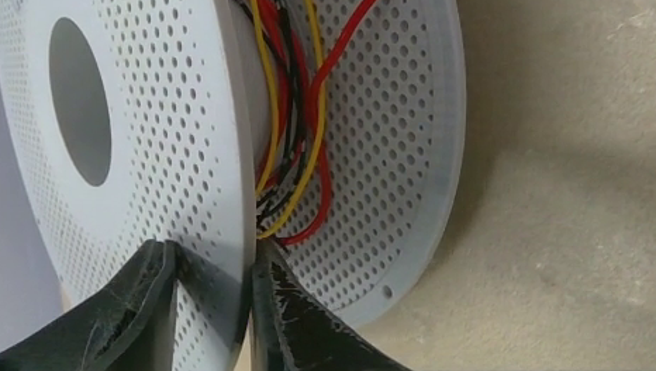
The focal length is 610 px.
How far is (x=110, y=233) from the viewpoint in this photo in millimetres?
170

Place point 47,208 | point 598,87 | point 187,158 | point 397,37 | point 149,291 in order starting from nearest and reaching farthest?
point 149,291, point 187,158, point 598,87, point 397,37, point 47,208

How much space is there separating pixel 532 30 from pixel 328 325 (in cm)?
9.7

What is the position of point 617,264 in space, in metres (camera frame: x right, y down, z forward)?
(0.067, 0.018, 0.153)

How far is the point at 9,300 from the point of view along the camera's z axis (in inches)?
18.89

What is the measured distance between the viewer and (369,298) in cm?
20.0

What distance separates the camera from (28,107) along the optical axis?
0.659ft

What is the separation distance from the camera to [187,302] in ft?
0.457

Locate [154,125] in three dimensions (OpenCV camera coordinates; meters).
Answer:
(-0.039, -0.013, 0.132)

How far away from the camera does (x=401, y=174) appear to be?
0.178m

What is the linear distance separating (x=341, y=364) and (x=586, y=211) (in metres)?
0.134

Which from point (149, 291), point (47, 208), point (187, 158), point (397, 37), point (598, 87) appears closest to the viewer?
point (149, 291)

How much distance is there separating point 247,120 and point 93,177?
8.5cm

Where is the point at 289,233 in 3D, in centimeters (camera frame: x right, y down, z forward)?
(-1.4, 1.7, 21.8)

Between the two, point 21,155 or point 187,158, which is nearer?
point 187,158

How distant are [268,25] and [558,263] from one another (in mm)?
107

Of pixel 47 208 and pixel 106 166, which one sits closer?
pixel 106 166

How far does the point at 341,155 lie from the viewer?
0.192 metres

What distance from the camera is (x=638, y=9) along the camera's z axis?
0.135 metres

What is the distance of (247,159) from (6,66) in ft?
0.477

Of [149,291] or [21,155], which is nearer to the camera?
[149,291]

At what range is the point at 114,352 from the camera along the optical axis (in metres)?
0.076

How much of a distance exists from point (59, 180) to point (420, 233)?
118 mm
